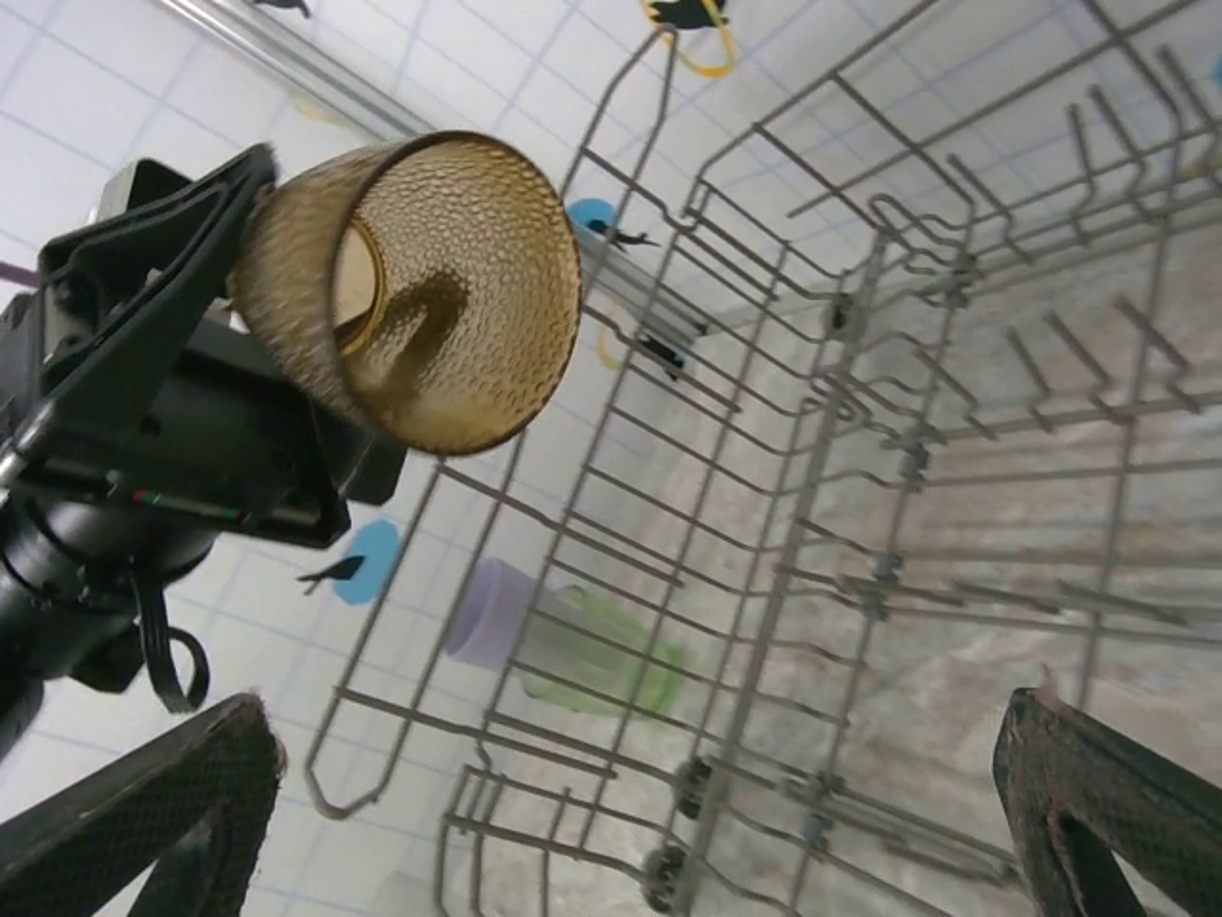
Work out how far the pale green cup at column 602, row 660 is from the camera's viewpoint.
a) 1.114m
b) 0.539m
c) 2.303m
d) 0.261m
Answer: b) 0.539m
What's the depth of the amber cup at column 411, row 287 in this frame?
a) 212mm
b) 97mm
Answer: a) 212mm
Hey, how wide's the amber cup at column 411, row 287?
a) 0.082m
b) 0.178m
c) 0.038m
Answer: a) 0.082m
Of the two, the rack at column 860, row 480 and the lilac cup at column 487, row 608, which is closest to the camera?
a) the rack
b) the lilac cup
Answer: a) the rack
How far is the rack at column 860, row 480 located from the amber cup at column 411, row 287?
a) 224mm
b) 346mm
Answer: b) 346mm
